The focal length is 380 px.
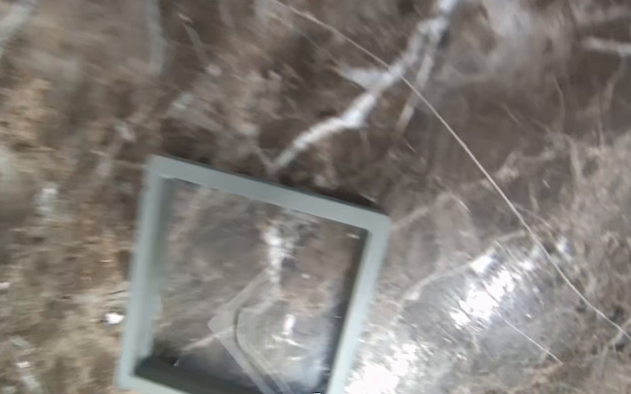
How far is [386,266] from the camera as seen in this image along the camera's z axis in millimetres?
183

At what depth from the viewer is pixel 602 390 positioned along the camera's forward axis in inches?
7.18

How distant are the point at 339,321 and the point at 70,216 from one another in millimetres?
149

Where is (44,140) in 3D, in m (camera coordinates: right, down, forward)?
(-0.140, -0.027, 0.188)

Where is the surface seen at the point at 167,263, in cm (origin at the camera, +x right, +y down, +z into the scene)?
(-7.7, 3.2, 18.8)

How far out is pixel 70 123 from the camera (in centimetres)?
18.7

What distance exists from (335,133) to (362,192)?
28 mm

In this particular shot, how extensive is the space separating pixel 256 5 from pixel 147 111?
68 mm

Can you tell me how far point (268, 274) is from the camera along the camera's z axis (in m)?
0.186

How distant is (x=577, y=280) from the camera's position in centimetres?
18.0

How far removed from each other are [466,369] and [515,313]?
33 mm

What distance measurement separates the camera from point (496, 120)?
0.178m

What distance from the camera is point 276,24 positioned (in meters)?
0.180

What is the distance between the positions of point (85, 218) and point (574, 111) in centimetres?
23.0

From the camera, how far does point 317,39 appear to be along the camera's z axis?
18.0 centimetres

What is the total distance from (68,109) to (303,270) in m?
0.140

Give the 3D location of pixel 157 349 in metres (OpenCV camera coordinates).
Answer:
(-0.085, 0.076, 0.190)

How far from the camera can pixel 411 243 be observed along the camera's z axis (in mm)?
182
